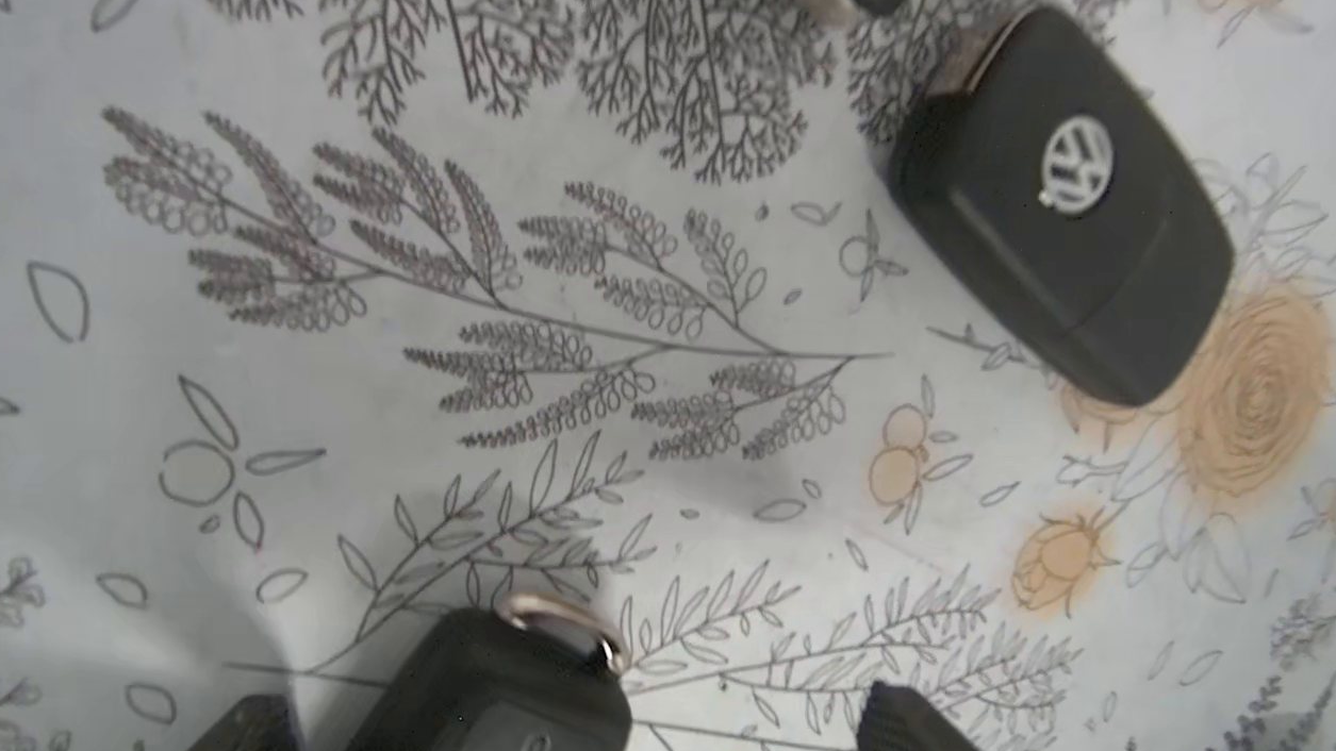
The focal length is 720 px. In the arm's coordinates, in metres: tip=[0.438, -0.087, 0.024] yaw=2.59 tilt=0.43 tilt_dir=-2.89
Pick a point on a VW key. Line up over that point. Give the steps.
VW key: at (1062, 204)
Going straight down, the gripper lands at: (567, 721)
Gap right in the image ≈ 0.071 m
Gap up in the image ≈ 0.062 m
Image right, in the arm's axes = (cos(yaw), sin(yaw)) = (cos(2.59), sin(2.59)) = (-0.852, 0.524)
Image up, in the arm's axes = (-sin(yaw), cos(yaw)) = (-0.524, -0.852)
Move = gap right × image right + gap up × image up = 0.071 × (-0.852, 0.524) + 0.062 × (-0.524, -0.852) = (-0.093, -0.016) m
Goal = tip + move = (0.438, -0.087) + (-0.093, -0.016) = (0.345, -0.103) m
Distance to move = √((-0.093)² + (-0.016)²) = 0.094 m
Lined up before the move (within 0.02 m)? 0.094 ≥ 0.02, so no
